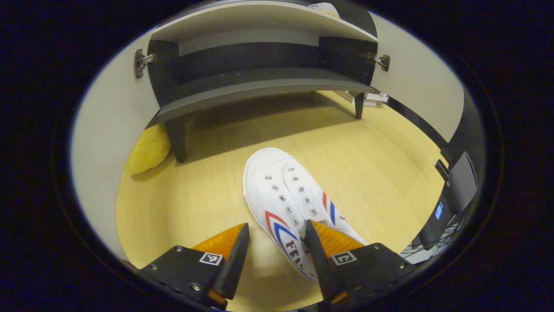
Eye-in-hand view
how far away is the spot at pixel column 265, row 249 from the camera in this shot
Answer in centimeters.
Estimated at 13.3 centimeters.

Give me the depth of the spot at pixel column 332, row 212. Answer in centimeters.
It's roughly 13.9 centimeters from the lens.

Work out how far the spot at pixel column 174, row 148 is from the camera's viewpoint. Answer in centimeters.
The camera is 19.8 centimeters from the spot at pixel column 174, row 148.

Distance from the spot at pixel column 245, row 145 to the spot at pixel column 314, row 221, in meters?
About 0.193 meters apart.

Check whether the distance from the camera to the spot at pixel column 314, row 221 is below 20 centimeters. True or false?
True.

